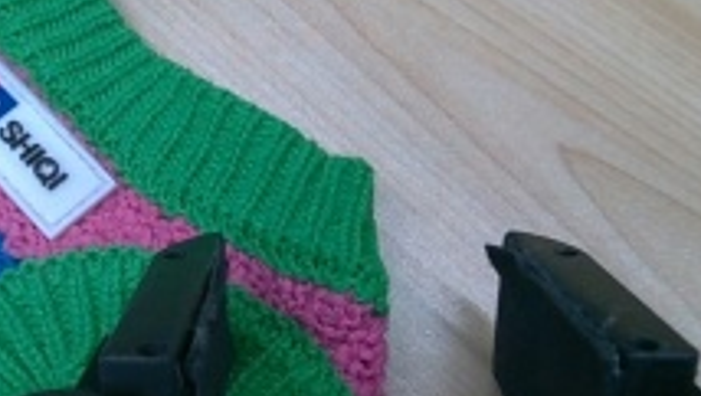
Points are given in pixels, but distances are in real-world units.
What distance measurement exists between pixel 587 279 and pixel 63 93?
0.09 meters

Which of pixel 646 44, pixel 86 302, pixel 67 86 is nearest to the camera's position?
pixel 86 302

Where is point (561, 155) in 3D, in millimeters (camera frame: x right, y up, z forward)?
(38, 7, 131)

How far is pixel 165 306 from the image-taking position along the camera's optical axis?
0.240 feet

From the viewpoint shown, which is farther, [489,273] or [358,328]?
[489,273]

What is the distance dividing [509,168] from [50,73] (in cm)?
8.1

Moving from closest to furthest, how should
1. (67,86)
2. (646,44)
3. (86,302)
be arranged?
1. (86,302)
2. (67,86)
3. (646,44)

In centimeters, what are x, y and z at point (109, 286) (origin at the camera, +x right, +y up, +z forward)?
(-3.2, -1.2, 9.2)

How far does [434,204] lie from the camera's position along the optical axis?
0.412 feet

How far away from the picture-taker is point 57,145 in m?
0.10

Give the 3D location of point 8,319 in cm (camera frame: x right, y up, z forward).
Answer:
(-4.5, -1.6, 9.0)

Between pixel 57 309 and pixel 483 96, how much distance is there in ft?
0.28

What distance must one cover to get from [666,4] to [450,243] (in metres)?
0.07

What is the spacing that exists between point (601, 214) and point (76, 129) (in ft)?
0.29

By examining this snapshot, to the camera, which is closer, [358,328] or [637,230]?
[358,328]

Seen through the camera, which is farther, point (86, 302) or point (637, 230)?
point (637, 230)

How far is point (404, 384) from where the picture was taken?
11.2 centimetres

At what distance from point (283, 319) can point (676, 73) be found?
93 mm

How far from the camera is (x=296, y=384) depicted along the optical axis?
8.8 cm

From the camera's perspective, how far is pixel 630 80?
5.46 inches

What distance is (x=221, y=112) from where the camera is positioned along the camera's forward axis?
108 mm

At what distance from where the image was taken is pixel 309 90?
0.14 m

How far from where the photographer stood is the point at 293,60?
0.14m
